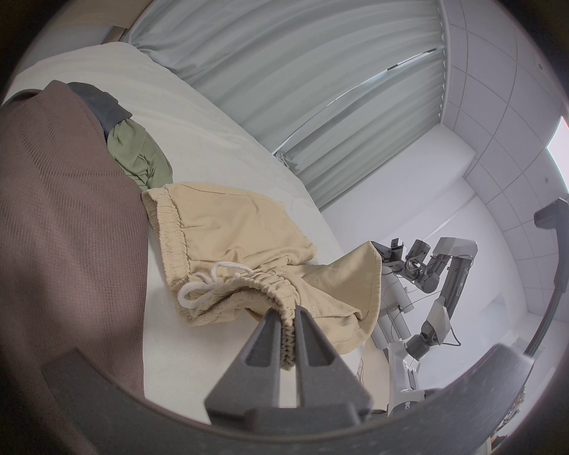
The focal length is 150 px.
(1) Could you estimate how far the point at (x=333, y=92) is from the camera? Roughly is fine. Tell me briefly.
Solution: From where the picture was taken, the point at (x=333, y=92) is about 1.0m away.
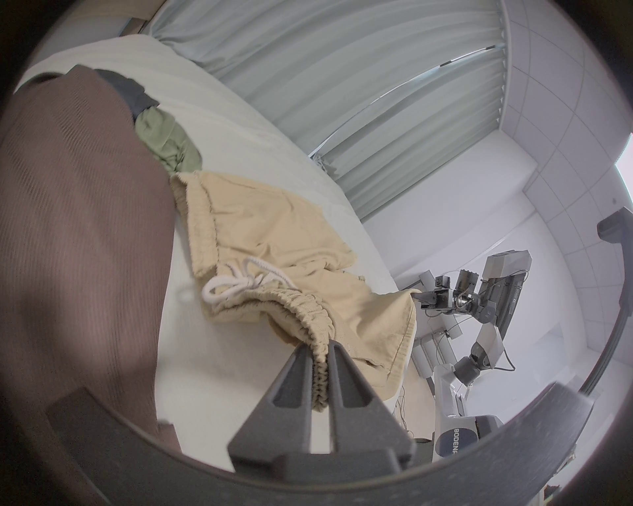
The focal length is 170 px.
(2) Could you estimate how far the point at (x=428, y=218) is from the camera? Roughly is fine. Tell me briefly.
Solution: From where the picture was taken, the point at (x=428, y=218) is about 2.0m away.
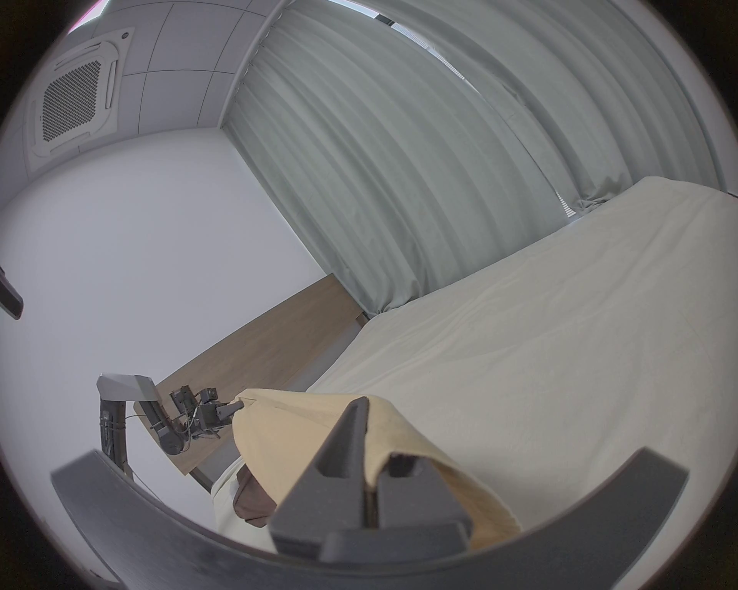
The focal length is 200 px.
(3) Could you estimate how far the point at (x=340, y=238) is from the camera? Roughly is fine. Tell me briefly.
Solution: From where the picture was taken, the point at (x=340, y=238) is about 1.4m away.
